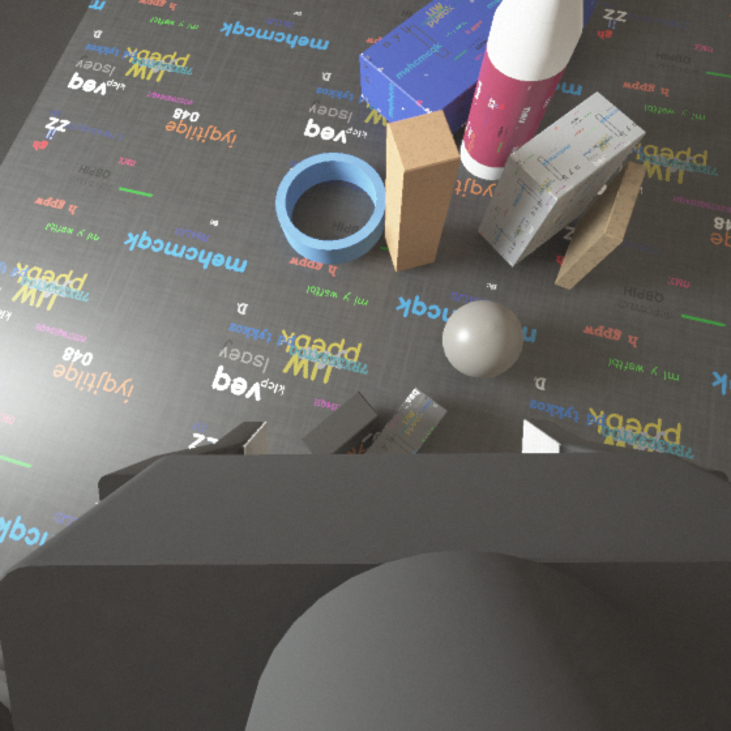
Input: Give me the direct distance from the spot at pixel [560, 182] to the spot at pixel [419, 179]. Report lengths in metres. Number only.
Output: 0.095
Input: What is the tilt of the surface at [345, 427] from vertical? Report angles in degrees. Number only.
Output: 90
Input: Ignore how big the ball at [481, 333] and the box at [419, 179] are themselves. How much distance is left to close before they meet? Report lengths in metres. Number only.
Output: 0.054
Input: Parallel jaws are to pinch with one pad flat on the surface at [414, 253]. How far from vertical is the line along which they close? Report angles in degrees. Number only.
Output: 90
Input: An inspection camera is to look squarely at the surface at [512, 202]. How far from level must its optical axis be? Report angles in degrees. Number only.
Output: 0
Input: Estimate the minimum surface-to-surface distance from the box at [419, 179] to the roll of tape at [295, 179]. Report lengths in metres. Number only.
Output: 0.004
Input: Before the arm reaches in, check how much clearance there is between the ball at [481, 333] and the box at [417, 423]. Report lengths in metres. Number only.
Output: 0.030
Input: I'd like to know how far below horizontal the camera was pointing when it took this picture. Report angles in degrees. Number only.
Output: 76
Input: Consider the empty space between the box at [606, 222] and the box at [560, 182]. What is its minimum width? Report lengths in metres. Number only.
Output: 0.005
